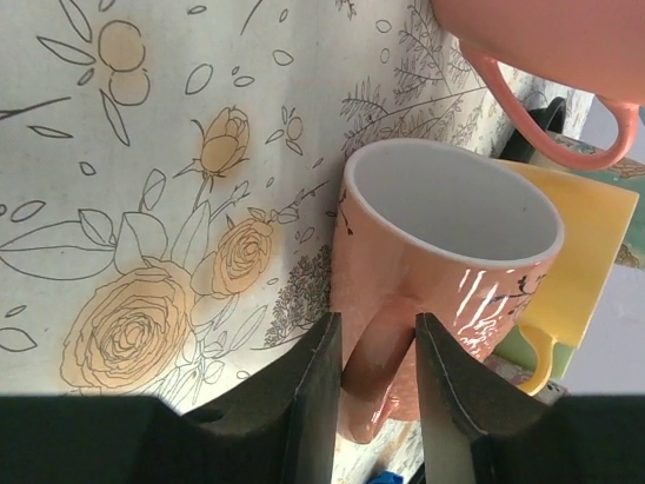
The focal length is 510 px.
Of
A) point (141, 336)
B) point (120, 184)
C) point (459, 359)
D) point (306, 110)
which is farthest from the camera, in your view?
point (306, 110)

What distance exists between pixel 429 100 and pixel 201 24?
141mm

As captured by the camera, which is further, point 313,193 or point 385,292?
point 313,193

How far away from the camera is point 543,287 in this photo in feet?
0.723

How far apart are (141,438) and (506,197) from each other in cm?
17.9

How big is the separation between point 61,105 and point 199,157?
0.038 meters

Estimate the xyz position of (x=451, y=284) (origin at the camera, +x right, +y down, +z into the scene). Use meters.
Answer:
(0.040, 0.013, 0.152)

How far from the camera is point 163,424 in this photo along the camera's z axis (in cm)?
3.8

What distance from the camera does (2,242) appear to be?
0.346 ft

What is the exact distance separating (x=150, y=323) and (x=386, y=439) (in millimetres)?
298

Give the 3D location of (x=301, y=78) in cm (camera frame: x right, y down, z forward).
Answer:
(-0.6, -5.0, 15.9)

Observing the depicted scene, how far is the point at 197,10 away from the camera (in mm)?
121

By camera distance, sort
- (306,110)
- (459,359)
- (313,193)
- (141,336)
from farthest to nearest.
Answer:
(313,193)
(306,110)
(141,336)
(459,359)

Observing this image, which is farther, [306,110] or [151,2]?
[306,110]

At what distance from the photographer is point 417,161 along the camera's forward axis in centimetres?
19.2

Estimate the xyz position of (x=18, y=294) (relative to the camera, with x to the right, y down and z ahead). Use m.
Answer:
(-0.062, 0.011, 0.111)

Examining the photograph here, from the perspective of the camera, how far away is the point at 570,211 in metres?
0.220

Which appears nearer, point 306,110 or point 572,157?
point 306,110

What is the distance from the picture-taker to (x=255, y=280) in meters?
0.177

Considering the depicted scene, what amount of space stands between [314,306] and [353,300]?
4.5cm

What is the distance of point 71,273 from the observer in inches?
4.71

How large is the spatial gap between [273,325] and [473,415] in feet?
0.437

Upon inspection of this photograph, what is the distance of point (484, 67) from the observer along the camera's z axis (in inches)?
8.69
